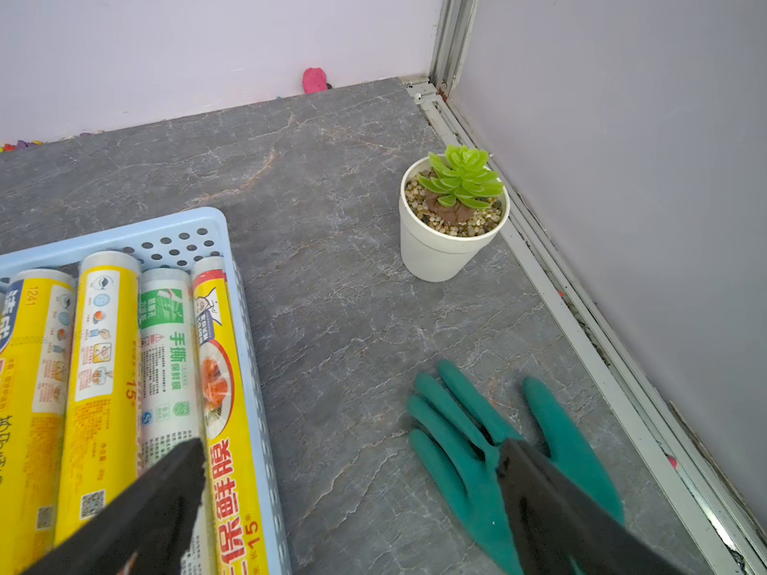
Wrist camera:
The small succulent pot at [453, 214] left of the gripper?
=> No.
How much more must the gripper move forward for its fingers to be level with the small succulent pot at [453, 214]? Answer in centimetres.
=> 20.7
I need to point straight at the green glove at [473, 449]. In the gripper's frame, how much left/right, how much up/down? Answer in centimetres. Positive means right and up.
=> [9.8, -13.6]
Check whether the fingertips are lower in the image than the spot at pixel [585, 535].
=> No.
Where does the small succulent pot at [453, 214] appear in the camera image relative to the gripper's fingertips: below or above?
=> Above.
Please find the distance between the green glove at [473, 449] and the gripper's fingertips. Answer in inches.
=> 7.9
